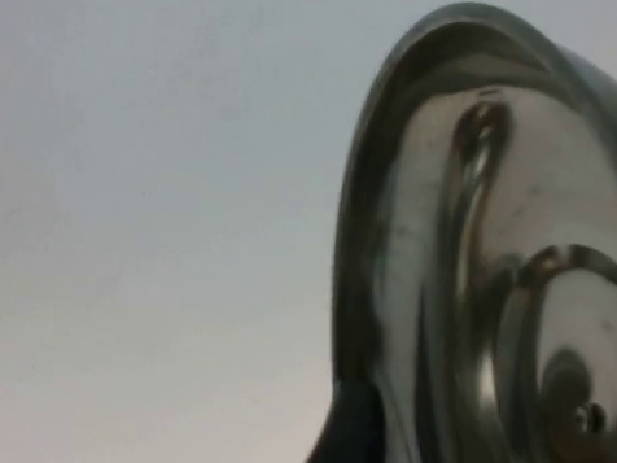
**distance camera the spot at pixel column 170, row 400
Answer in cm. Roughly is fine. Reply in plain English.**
Looking through the camera, the spot at pixel column 170, row 400 is about 71 centimetres away.

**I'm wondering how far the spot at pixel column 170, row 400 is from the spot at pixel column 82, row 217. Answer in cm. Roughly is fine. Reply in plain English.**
The straight-line distance between the spot at pixel column 82, row 217 and the spot at pixel column 170, row 400 is 19 centimetres.

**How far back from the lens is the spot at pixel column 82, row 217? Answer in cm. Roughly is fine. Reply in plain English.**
From the viewpoint of this photo, the spot at pixel column 82, row 217 is 65 centimetres away.

